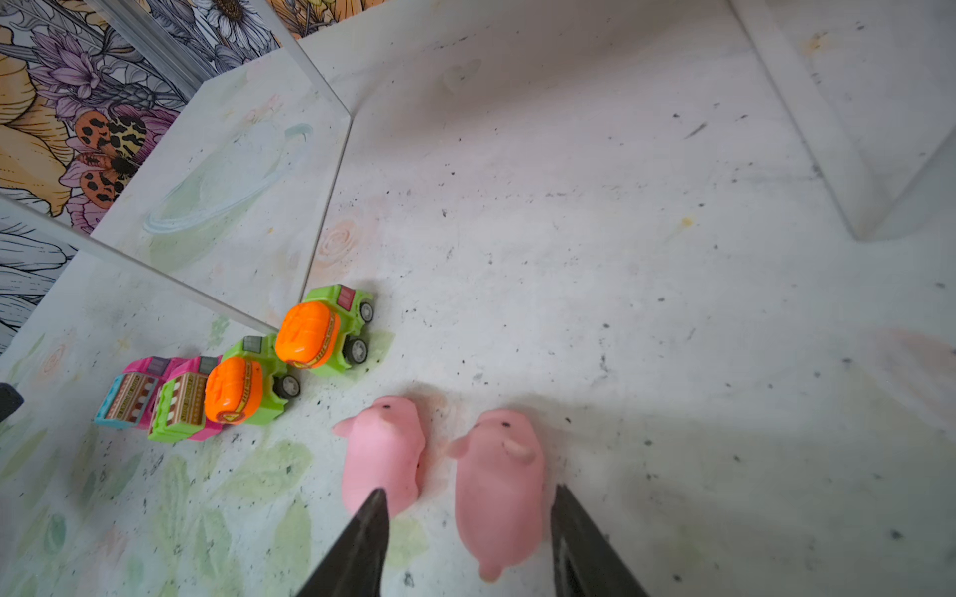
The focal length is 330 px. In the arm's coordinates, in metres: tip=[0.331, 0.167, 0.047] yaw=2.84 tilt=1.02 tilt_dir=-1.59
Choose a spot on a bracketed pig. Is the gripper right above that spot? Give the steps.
Bracketed pig: at (499, 480)
Where the gripper would land: (483, 507)
Offset right in the image ≈ 0.005 m
Offset up in the image ≈ 0.006 m
Image right, in the arm's axes = (cos(yaw), sin(yaw)) = (cos(2.84), sin(2.84)) = (-0.955, 0.297)
Image up, in the arm's axes = (-sin(yaw), cos(yaw)) = (-0.297, -0.955)
Move = offset right × image right + offset up × image up = 0.005 × (-0.955, 0.297) + 0.006 × (-0.297, -0.955) = (-0.007, -0.004) m
New position = tip + move = (0.331, 0.167) + (-0.007, -0.004) = (0.324, 0.163) m
Distance to move = √((-0.007)² + (-0.004)²) = 0.008 m
Lined up (within 0.02 m)? 0.008 < 0.02, so yes
